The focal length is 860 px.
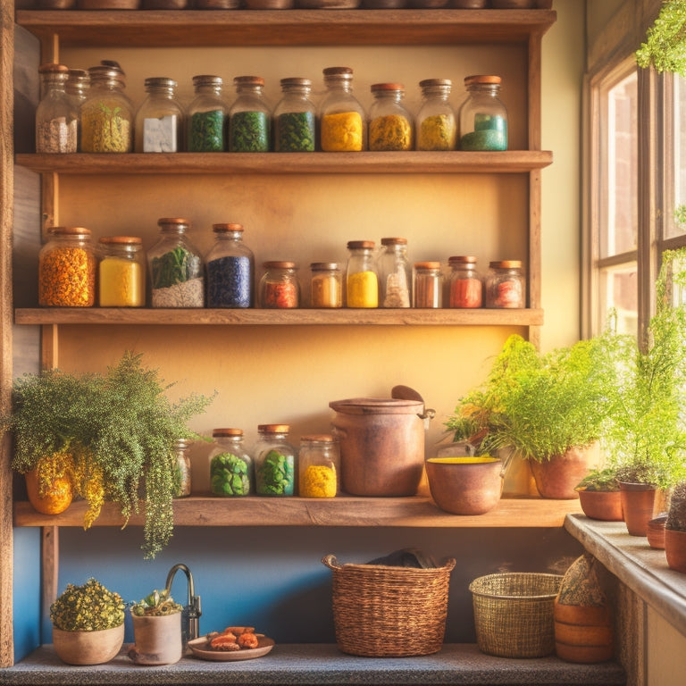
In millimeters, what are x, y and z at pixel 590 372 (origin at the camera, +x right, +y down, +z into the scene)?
(677, 82, 2348)

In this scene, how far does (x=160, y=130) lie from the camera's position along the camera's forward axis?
8.62 ft

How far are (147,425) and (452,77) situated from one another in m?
1.50

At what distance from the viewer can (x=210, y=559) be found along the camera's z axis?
9.26 feet

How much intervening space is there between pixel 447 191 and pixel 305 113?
550 mm

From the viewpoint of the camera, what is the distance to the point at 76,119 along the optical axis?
8.64ft

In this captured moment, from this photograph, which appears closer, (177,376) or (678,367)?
(678,367)

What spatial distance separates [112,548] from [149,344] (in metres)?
0.68

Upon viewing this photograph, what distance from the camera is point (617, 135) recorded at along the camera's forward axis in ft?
8.92

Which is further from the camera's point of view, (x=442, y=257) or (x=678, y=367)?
(x=442, y=257)

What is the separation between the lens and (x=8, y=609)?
8.23 ft

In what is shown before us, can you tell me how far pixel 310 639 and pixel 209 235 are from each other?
1368mm

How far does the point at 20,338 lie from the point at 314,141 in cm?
110

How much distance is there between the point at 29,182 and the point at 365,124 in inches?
42.6

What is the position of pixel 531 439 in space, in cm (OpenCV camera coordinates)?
(55, 28, 252)

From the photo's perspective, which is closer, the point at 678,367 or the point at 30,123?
the point at 678,367

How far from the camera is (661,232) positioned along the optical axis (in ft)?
7.50

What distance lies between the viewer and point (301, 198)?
2.85m

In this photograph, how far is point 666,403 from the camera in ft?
6.76

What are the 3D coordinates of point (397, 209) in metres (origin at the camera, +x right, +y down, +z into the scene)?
(0.18, -0.44, 2.85)

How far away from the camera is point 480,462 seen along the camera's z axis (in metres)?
2.47
